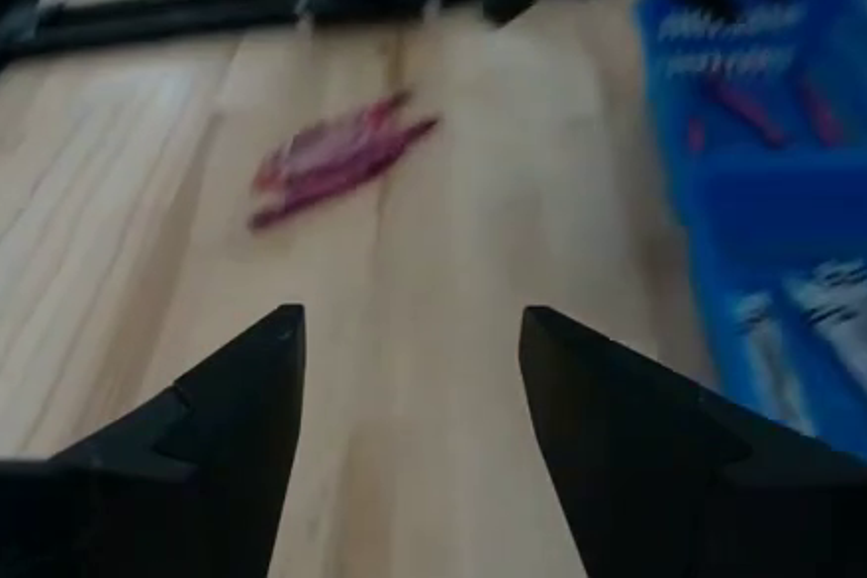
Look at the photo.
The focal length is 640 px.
1. For a straight-on approach to the blue basket near (812, 60), what lateral and vertical repositioning does the gripper need first (m)? Just the number. Count left and up as positive.
[-0.253, 0.020]
2. How much approach distance remains between the fingertips and the blue basket near (812, 60) (m)? Just the number.
0.287
